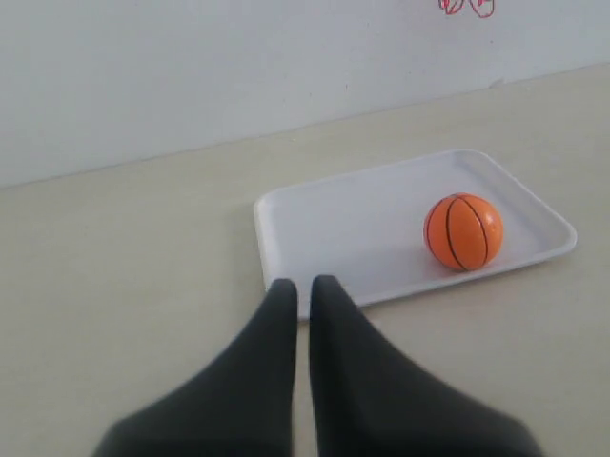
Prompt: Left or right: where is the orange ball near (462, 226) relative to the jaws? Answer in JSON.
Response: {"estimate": "right"}

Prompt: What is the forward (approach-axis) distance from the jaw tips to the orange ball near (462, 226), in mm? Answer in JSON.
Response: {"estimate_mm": 229}

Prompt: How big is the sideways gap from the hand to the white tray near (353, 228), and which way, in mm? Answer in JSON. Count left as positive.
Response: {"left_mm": -48}

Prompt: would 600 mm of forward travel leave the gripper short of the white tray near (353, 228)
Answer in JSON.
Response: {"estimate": false}

